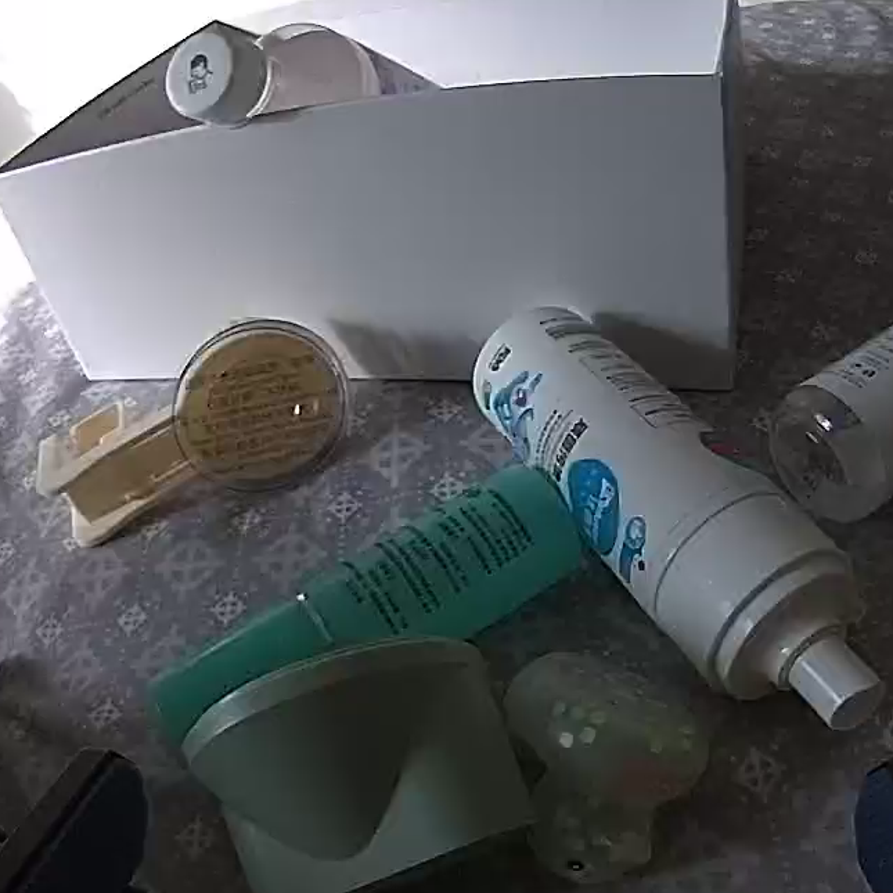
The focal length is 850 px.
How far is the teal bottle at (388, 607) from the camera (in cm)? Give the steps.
Actual span ~ 12.5 cm
Edges: (162, 732), (566, 509)
Apparent span = sqrt((566 - 162)**2 + (732 - 509)**2) = 461 px
Distance = focal length * actual span / apparent span = 850 * 12.5 / 461 = 23.0 cm
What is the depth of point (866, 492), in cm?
22.3
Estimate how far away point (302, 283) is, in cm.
30.4
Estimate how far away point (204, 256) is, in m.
0.30
